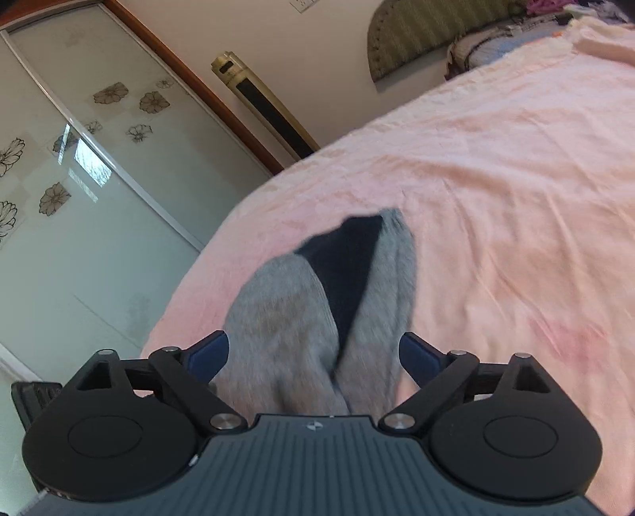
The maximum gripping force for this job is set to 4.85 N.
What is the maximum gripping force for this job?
The maximum gripping force is 4.85 N.
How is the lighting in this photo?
The scene is lit with soft, fairly even light, with a bright reflection on the glossy panels at the left.
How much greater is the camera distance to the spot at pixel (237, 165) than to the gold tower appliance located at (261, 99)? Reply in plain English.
303 millimetres more distance.
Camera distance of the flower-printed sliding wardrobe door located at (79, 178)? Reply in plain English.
752 millimetres from the camera.
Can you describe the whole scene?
A black gripper with two dark blue pads faces a piece of grey fabric lying on a bed with a pale pink cover. Glossy sliding doors with flower designs stand on the left, and a tall gold and black object stands against the wall behind the bed. The view is tilted, and more fabric is piled up at the top right.
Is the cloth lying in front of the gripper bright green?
No, it's grey with a dark patch.
